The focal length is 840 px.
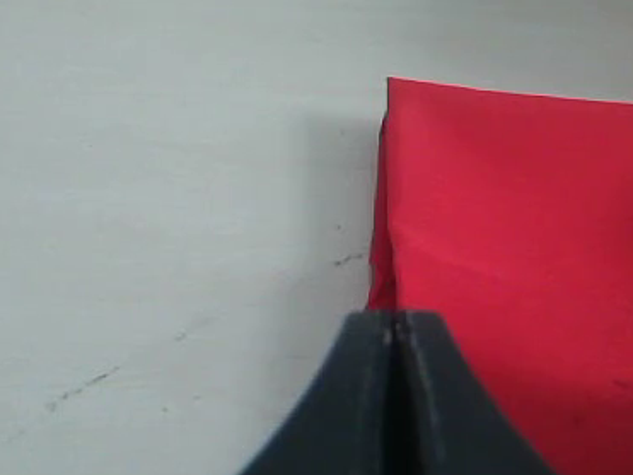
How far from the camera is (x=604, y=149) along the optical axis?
408 mm

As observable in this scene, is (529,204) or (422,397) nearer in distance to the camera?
(422,397)

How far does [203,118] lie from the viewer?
467mm

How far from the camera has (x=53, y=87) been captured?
1.600ft

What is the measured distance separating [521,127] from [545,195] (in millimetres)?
42

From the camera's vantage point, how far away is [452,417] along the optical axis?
0.088 meters

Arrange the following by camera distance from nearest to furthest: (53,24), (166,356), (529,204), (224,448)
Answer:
(224,448)
(166,356)
(529,204)
(53,24)

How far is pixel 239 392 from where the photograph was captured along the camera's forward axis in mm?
331

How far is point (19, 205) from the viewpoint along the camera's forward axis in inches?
16.24

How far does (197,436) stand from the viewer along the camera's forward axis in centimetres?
31.8

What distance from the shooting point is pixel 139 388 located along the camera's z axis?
13.13 inches

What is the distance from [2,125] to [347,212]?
7.65 inches

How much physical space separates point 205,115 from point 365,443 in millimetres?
401

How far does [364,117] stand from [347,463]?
1.311ft

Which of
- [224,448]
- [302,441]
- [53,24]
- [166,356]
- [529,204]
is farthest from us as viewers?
[53,24]

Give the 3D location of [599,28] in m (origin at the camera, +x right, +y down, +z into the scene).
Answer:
(0.192, -0.141, 0.548)

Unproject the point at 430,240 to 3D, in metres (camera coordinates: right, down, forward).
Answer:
(0.050, 0.001, 0.367)

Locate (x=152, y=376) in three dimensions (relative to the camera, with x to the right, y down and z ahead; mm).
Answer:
(-62, 52, 337)

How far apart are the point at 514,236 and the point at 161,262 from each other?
15.9cm

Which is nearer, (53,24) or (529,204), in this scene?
(529,204)

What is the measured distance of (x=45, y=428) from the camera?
0.322 m

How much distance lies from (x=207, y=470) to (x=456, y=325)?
107mm
